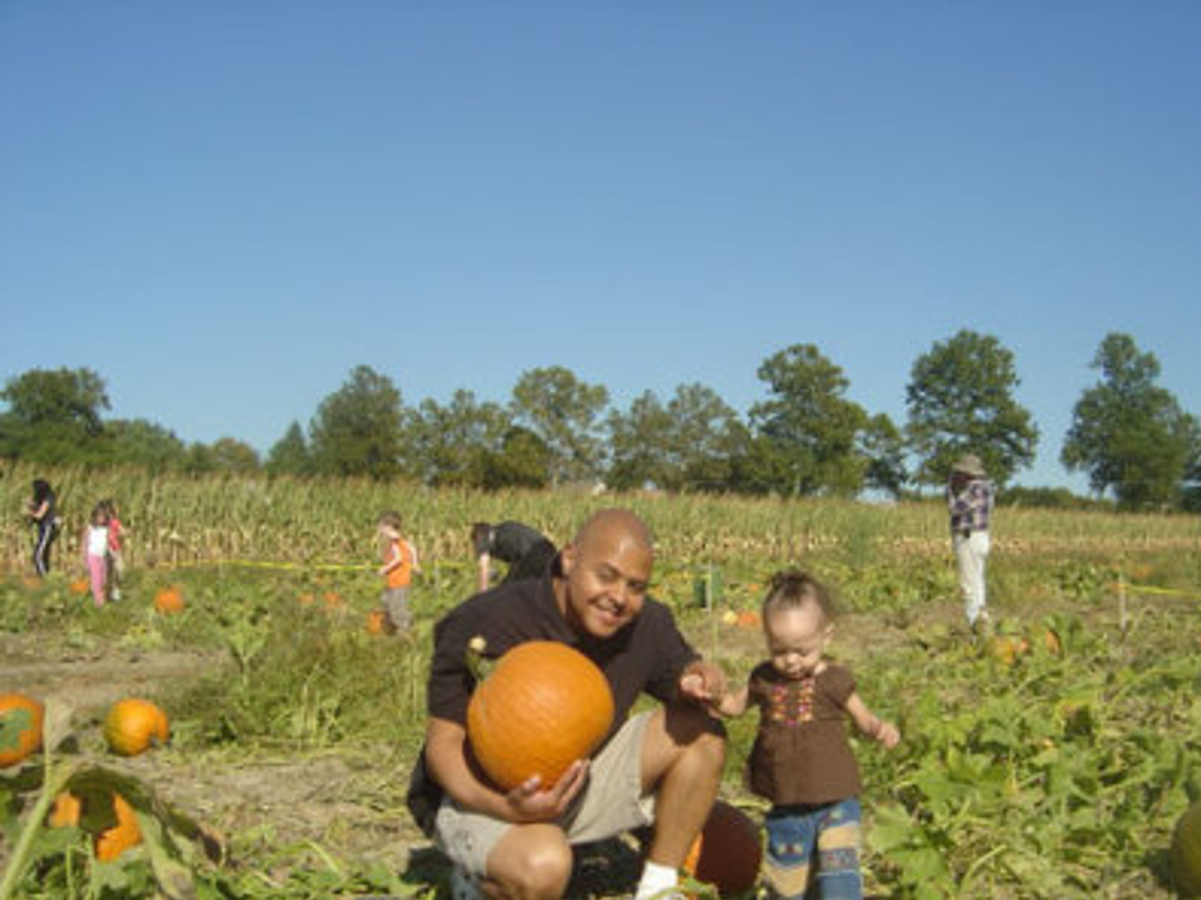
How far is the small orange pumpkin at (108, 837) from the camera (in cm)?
294.9
